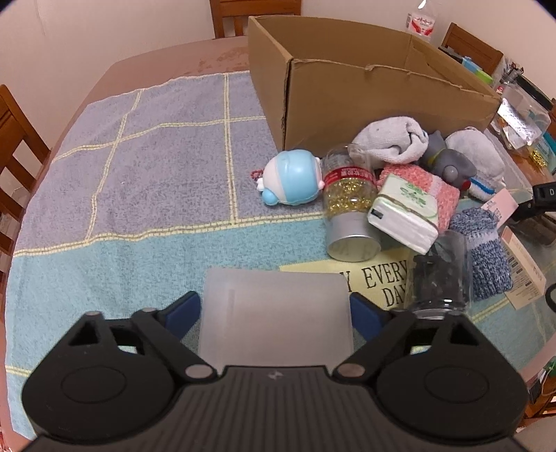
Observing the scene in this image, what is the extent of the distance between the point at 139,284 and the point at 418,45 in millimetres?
518

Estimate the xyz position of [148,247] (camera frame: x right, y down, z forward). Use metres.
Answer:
(-0.103, 0.011, 0.193)

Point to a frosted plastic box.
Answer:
(275, 330)

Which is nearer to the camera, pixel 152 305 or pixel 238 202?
pixel 152 305

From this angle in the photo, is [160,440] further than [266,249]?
No

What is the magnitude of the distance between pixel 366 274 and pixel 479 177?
187 millimetres

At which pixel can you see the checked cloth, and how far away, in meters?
[139,174], 0.235 meters

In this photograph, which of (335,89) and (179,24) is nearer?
(335,89)

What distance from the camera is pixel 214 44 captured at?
47.5cm

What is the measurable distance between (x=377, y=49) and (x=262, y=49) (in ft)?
0.792

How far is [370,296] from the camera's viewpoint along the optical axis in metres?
0.180

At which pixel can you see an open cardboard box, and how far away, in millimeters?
[348,94], 185 millimeters

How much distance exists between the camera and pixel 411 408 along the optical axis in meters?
0.041

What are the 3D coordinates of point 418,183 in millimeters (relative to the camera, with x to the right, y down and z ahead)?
(124, -43, 196)

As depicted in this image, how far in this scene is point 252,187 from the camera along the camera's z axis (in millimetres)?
231

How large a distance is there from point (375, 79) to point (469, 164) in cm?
12.4

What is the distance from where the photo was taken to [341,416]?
0.043m

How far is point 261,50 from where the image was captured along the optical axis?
0.766 feet

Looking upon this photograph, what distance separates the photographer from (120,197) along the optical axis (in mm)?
220

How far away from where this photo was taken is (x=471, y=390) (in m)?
0.040
